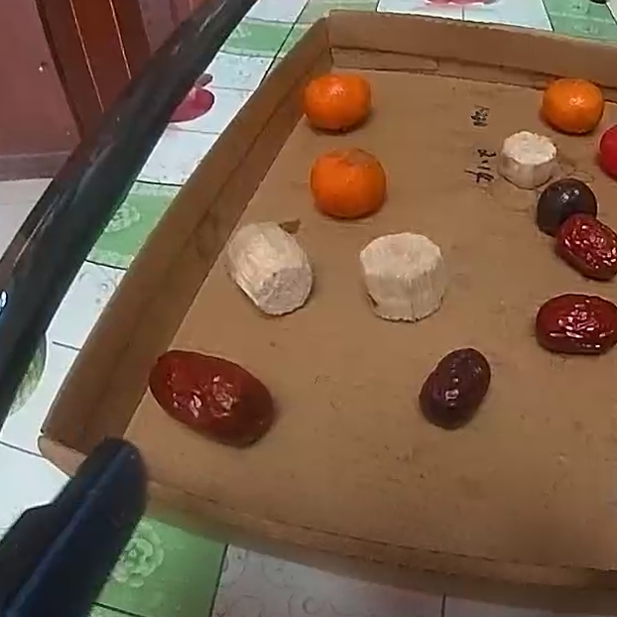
<question>If a visual-servo error is the orange located at (345,180)'s pixel position minus the red date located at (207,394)'s, does the x part of that error point left or right?</question>
<answer>right</answer>
<question>To carry the orange located at (345,180) over to the red date, should the arm head toward the left side of the frame?</question>
<answer>yes</answer>
<question>Suppose the picture is drawn on a screen starting at its top row. Which shows up first, the red date or the orange located at (345,180)?</question>
<answer>the orange</answer>
<question>On a centred gripper, which side is a bumper pad against the cardboard tray located at (511,506) least needed, right or left?</question>
<answer>left</answer>
